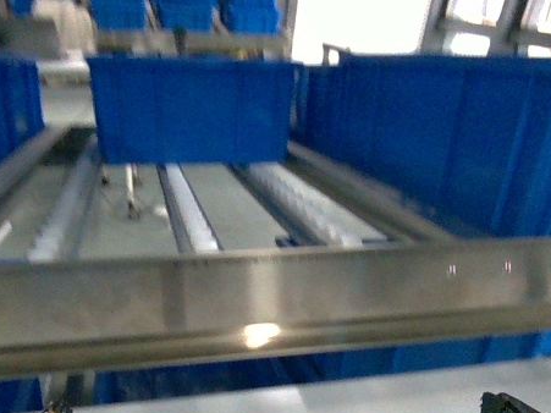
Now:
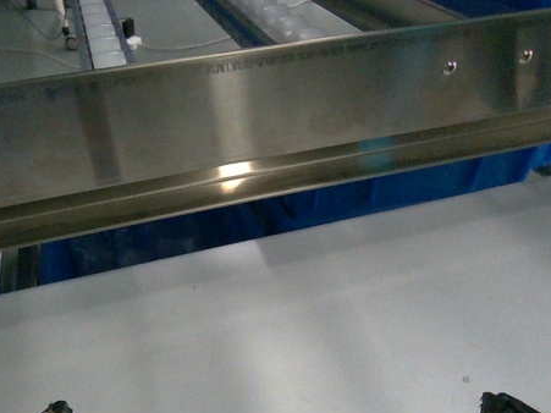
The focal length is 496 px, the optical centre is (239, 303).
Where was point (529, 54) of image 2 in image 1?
[508, 266]
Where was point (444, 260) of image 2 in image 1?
out of view
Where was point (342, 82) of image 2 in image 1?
[373, 274]
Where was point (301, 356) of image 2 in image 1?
out of view
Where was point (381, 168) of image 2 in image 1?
[402, 336]
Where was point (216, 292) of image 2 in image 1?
out of view
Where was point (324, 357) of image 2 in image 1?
out of view
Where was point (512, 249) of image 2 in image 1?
out of view
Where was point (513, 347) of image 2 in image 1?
out of view
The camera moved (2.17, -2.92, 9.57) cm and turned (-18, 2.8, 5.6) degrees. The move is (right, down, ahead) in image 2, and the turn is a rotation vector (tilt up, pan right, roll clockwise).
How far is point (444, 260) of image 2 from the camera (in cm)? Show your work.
In image 1: out of view, so can't triangulate
Depth ≈ 41.7 cm
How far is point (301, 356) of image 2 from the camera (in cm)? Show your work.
In image 1: out of view, so can't triangulate
Depth ≈ 35.5 cm
